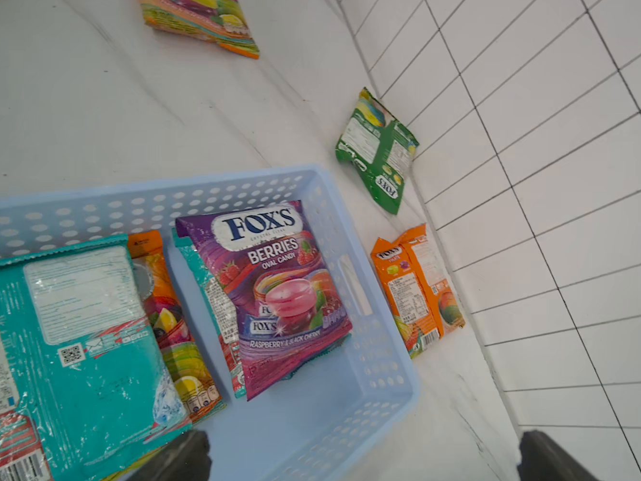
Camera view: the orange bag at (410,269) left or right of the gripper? right
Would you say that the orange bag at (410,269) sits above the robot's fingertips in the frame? yes
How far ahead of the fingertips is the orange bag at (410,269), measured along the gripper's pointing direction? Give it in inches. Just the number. 13.7
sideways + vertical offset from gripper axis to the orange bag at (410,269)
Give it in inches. 2.5 right, 4.9 down
